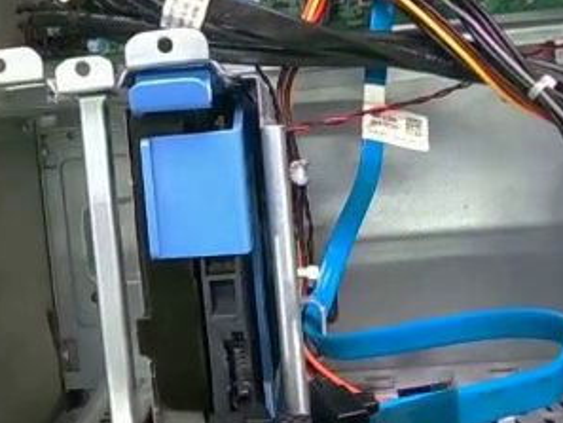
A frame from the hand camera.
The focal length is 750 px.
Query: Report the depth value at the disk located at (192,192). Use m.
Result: 0.157 m
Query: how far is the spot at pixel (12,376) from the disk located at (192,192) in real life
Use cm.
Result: 13.4 cm
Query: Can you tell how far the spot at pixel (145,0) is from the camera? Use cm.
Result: 23.1 cm
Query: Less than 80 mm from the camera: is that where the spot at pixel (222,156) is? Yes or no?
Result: No
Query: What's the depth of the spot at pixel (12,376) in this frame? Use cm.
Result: 25.3 cm
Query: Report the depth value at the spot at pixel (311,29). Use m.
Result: 0.232 m
